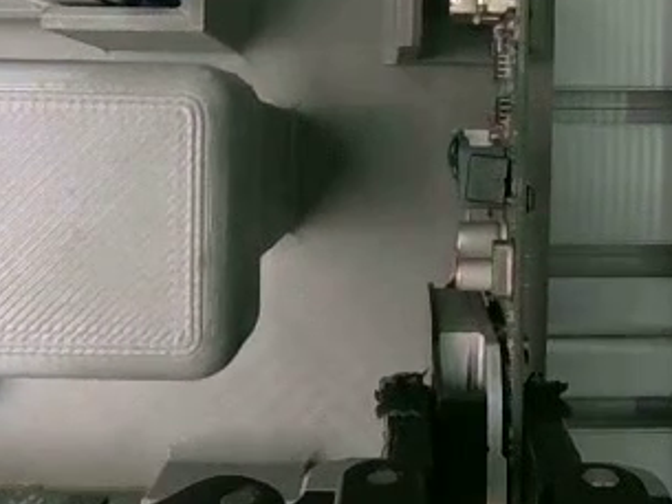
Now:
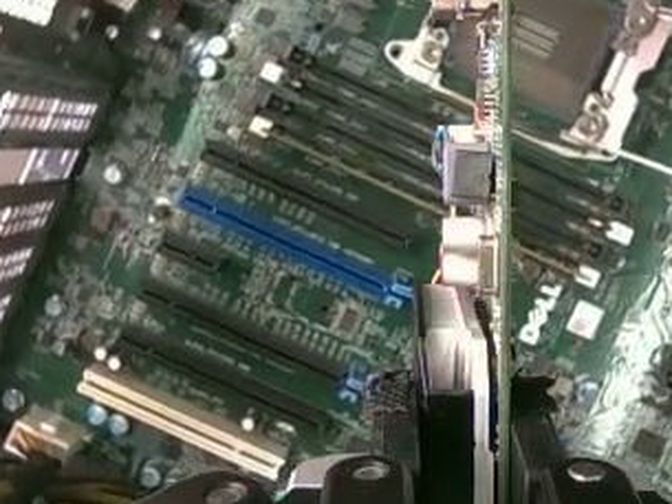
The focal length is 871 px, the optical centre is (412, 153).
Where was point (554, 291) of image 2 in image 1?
out of view
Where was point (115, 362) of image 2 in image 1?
out of view
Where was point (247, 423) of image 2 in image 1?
out of view
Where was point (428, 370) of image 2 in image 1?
moved
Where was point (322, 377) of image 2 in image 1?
out of view
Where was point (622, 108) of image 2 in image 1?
out of view
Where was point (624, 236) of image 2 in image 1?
out of view
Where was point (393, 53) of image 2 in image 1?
out of view
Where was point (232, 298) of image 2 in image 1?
out of view
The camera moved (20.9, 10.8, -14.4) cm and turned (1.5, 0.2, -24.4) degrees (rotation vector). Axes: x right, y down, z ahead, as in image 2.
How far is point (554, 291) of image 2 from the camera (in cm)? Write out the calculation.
Match in image 1: out of view, so can't triangulate
Depth ≈ 35.2 cm
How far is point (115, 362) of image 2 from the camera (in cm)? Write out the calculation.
Match in image 1: out of view, so can't triangulate
Depth ≈ 33.8 cm
